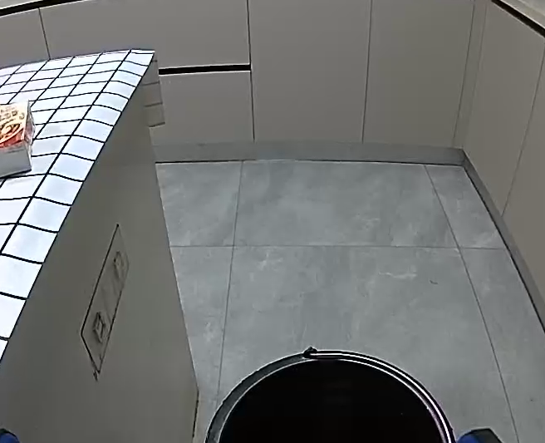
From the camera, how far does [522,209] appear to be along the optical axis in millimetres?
1491

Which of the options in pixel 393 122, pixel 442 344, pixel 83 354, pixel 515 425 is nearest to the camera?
pixel 83 354

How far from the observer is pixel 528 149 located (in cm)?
141.7

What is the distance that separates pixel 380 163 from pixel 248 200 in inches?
23.26

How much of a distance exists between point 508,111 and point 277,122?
872 mm

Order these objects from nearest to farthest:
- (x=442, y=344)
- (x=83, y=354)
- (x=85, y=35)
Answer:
(x=83, y=354)
(x=442, y=344)
(x=85, y=35)

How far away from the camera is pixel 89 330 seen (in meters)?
0.518

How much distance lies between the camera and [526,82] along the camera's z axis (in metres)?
1.393

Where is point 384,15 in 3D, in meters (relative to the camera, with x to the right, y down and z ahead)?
(0.398, -0.732, 1.676)

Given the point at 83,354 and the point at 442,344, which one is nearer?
the point at 83,354

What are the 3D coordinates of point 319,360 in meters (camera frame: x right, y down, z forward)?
(0.049, 0.141, 0.507)

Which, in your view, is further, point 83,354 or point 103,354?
point 103,354

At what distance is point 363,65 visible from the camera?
1.805 m

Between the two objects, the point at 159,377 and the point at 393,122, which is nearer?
the point at 159,377

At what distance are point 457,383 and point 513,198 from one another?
67.1cm

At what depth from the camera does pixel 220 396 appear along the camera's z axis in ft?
3.994

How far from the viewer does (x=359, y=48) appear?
176.1 cm

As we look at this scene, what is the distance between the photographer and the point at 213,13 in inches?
66.14

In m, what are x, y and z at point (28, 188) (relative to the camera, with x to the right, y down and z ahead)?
(-0.220, -0.035, 0.427)

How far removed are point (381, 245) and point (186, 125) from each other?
885mm

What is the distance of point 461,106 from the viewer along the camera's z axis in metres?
1.887

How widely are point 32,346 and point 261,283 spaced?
3.976 ft

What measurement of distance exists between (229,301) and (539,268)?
3.083 feet
